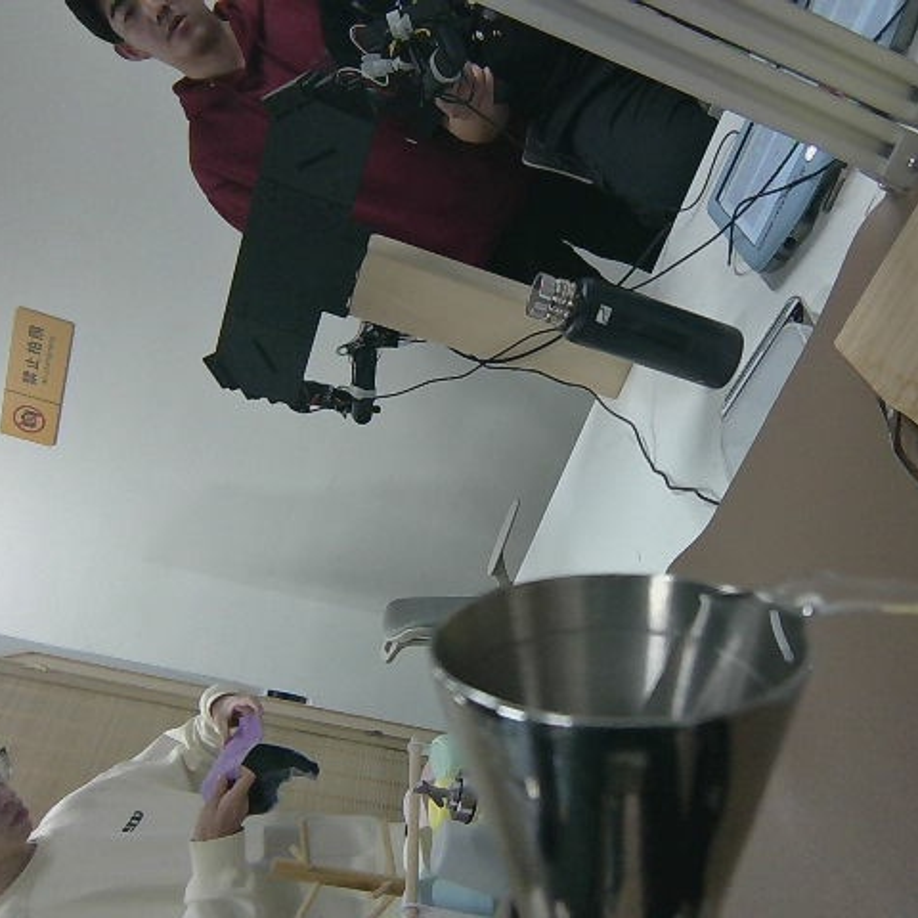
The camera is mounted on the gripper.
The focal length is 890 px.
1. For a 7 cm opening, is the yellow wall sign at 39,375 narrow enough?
No.
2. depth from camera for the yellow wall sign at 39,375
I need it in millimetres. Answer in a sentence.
The distance from the camera to the yellow wall sign at 39,375 is 2504 mm.
